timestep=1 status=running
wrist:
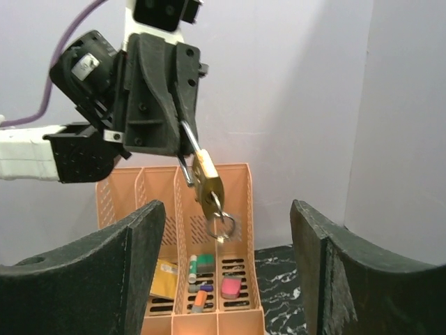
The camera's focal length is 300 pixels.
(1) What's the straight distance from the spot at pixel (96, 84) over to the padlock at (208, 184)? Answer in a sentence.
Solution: As the crow flies, the spot at pixel (96, 84) to the padlock at (208, 184) is 20.7 centimeters.
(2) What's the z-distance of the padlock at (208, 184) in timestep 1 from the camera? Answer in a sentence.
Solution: The z-distance from the camera to the padlock at (208, 184) in timestep 1 is 15.2 centimeters.
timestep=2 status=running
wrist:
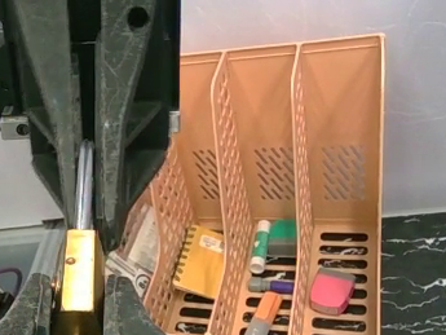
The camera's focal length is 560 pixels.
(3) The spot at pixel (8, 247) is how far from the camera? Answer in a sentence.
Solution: The range from the camera to the spot at pixel (8, 247) is 85.7 centimeters.
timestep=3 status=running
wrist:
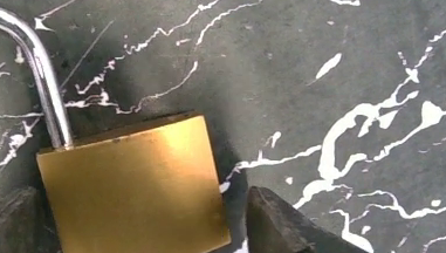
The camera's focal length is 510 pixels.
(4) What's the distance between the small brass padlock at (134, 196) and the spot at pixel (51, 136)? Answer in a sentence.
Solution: A straight line from the small brass padlock at (134, 196) to the spot at pixel (51, 136) would be 2.8 centimeters long.
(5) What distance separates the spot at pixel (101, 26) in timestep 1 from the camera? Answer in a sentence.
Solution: The range from the camera to the spot at pixel (101, 26) in timestep 1 is 62.0 centimeters.
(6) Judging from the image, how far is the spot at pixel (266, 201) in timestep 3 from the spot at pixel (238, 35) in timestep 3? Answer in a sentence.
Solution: The real-world distance between the spot at pixel (266, 201) in timestep 3 and the spot at pixel (238, 35) in timestep 3 is approximately 5.3 centimeters.
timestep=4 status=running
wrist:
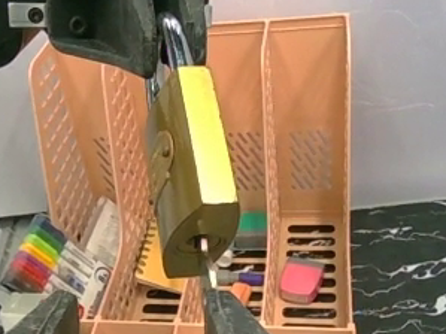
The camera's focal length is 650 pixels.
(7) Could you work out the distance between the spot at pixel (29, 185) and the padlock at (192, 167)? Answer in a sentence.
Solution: In the real scene, the spot at pixel (29, 185) and the padlock at (192, 167) are separated by 76.2 centimeters, point to point.
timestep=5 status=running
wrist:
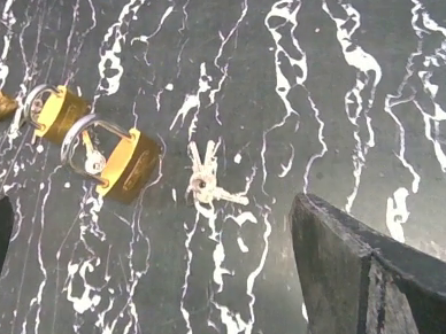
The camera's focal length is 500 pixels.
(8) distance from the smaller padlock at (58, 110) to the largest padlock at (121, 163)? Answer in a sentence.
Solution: A string stretched from the smaller padlock at (58, 110) to the largest padlock at (121, 163) would measure 8.2 centimeters.
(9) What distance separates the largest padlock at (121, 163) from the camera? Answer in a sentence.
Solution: The depth of the largest padlock at (121, 163) is 37.7 centimeters.
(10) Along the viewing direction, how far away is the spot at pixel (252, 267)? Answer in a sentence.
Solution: Along the camera's viewing axis, the spot at pixel (252, 267) is 37.9 centimeters out.
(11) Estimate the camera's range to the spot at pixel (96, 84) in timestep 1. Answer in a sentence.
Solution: The distance from the camera to the spot at pixel (96, 84) in timestep 1 comes out to 30.0 centimeters.
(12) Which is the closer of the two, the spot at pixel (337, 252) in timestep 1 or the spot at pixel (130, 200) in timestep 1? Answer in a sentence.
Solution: Between the spot at pixel (337, 252) in timestep 1 and the spot at pixel (130, 200) in timestep 1, the one that comes first in depth is the spot at pixel (337, 252) in timestep 1.
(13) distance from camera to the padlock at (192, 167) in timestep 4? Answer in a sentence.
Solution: Seen from the camera, the padlock at (192, 167) in timestep 4 lies at a depth of 15.2 centimeters.
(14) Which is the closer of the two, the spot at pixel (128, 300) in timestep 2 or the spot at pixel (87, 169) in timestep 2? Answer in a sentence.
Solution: Measured from the camera, the closer of the spot at pixel (128, 300) in timestep 2 and the spot at pixel (87, 169) in timestep 2 is the spot at pixel (128, 300) in timestep 2.
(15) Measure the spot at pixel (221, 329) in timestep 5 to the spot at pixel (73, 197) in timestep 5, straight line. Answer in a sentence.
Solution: In the real scene, the spot at pixel (221, 329) in timestep 5 and the spot at pixel (73, 197) in timestep 5 are separated by 17.0 centimeters, point to point.
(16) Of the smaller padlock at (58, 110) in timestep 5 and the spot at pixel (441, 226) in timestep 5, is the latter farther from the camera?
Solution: No
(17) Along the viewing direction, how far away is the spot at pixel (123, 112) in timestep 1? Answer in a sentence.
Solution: Judging by eye, the spot at pixel (123, 112) in timestep 1 is 27.0 centimeters from the camera.
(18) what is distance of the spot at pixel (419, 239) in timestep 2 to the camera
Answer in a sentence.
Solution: Relative to the camera, the spot at pixel (419, 239) in timestep 2 sits at a depth of 75.2 centimeters.
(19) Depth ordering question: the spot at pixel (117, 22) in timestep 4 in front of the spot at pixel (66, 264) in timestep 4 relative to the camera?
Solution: Yes
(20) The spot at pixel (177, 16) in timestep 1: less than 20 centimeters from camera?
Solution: No
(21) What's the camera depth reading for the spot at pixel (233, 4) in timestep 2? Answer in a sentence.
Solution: The spot at pixel (233, 4) in timestep 2 appears at a camera distance of 66.6 centimeters.
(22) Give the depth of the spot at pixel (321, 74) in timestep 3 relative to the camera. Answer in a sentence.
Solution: The depth of the spot at pixel (321, 74) in timestep 3 is 16.2 centimeters.
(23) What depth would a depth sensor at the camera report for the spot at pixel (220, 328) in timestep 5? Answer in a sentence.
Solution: The spot at pixel (220, 328) in timestep 5 lies at roughly 37.5 centimeters from the camera.
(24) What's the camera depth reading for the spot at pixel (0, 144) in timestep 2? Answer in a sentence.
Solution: The depth of the spot at pixel (0, 144) in timestep 2 is 78.7 centimeters.
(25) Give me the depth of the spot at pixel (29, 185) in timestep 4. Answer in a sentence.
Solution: Relative to the camera, the spot at pixel (29, 185) in timestep 4 sits at a depth of 86.8 centimeters.
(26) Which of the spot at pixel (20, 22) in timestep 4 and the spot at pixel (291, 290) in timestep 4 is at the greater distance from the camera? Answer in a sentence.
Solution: Of the spot at pixel (20, 22) in timestep 4 and the spot at pixel (291, 290) in timestep 4, the one farther from the camera is the spot at pixel (291, 290) in timestep 4.
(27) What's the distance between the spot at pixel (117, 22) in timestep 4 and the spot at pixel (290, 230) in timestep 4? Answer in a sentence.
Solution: The 3D distance between the spot at pixel (117, 22) in timestep 4 and the spot at pixel (290, 230) in timestep 4 comes to 63.0 centimeters.
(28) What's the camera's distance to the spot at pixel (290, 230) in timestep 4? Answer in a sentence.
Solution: The distance from the camera to the spot at pixel (290, 230) in timestep 4 is 81.7 centimeters.
